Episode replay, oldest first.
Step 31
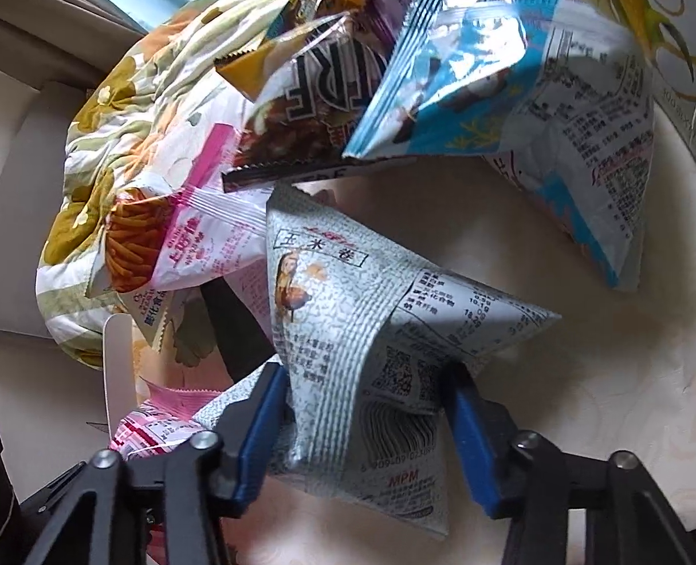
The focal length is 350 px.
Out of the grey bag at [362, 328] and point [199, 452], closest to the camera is point [199, 452].
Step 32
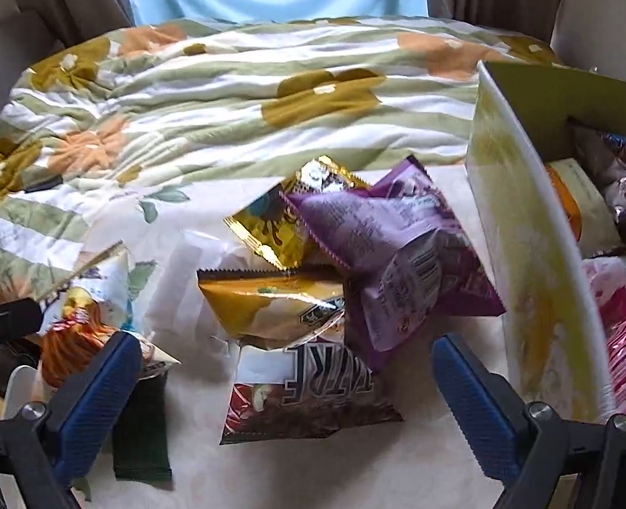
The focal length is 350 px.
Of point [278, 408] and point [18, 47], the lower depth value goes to point [278, 408].
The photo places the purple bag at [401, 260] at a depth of 7.4 inches.
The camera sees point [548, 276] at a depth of 6.2 inches.
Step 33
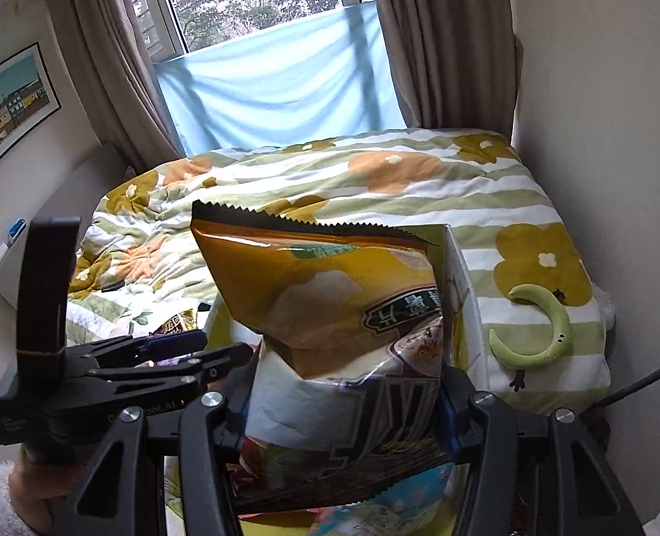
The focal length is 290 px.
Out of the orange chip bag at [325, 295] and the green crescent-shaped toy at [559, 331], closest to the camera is the orange chip bag.
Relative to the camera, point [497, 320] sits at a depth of 19.5 inches.
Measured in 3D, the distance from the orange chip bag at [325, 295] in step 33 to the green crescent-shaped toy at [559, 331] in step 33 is 22.1 inches.
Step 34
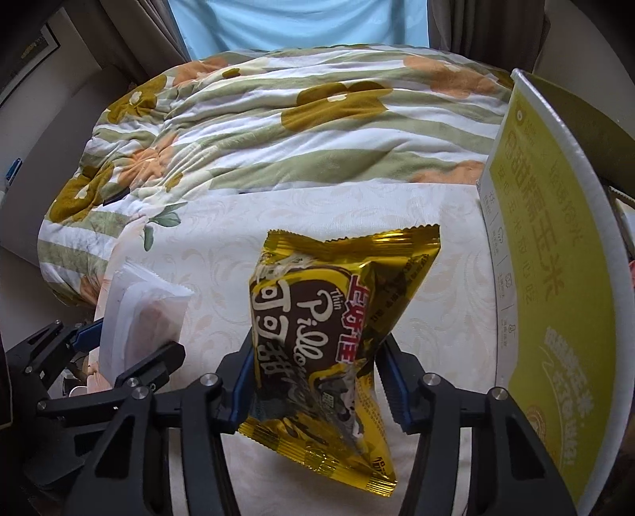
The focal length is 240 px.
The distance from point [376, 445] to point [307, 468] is 3.1 inches.
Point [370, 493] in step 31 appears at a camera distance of 3.7 inches.
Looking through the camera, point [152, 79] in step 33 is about 42.1 inches away.
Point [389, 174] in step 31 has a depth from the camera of 6.9 inches.
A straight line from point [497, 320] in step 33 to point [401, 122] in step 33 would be 46.4 inches long.
